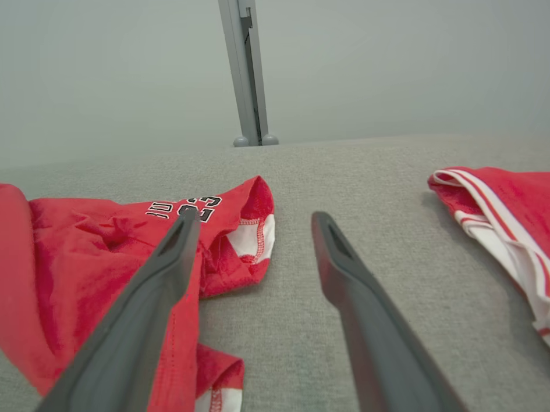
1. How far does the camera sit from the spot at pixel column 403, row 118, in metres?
about 0.637 m
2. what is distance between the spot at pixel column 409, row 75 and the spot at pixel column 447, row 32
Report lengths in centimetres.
about 9.3 cm
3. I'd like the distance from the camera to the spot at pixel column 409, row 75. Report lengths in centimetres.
about 58.3 cm
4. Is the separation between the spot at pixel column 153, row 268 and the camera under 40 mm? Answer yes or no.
no
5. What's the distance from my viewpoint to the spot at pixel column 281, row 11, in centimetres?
about 52.8 cm
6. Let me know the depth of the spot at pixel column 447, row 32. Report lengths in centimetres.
about 53.1 cm
